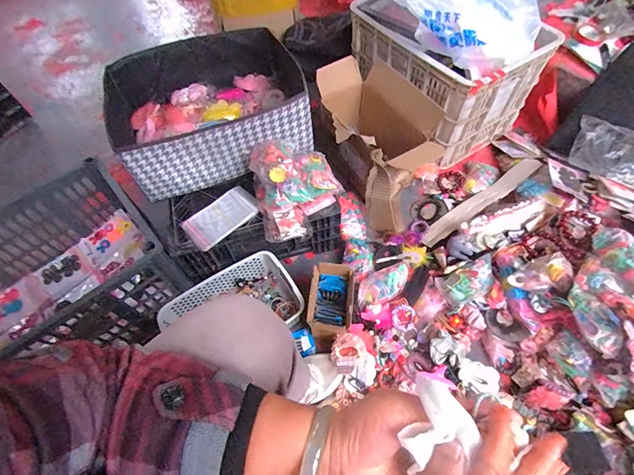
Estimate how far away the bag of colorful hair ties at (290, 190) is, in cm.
74.2
